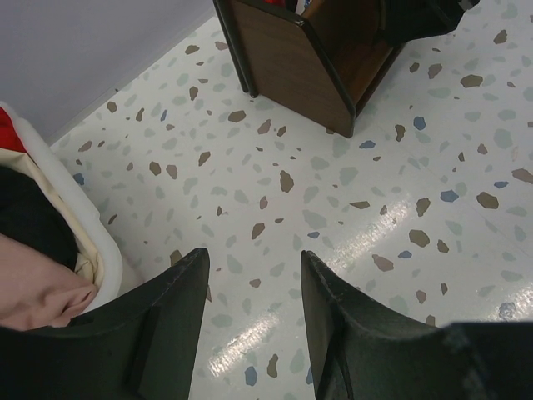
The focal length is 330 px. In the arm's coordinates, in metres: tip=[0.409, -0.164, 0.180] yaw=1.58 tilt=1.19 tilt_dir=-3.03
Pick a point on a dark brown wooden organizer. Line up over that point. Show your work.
Dark brown wooden organizer: pixel (319, 62)
Going straight down, the gripper lands at: (302, 286)
Gap right in the image ≈ 0.032 m
Gap up in the image ≈ 0.164 m
Image right, in the arm's axes = (cos(yaw), sin(yaw)) = (cos(1.58), sin(1.58)) = (-0.009, 1.000)
Image up, in the arm's axes = (-sin(yaw), cos(yaw)) = (-1.000, -0.009)
Move = gap right · image right + gap up · image up = 0.032 · (-0.009, 1.000) + 0.164 · (-1.000, -0.009) = (-0.164, 0.031) m
Target = tip + move = (0.409, -0.164) + (-0.164, 0.031) = (0.245, -0.133) m
Length of the move = √((-0.164)² + 0.031²) = 0.167 m
Lined up before the move (within 0.02 m)? 0.167 ≥ 0.02, so no
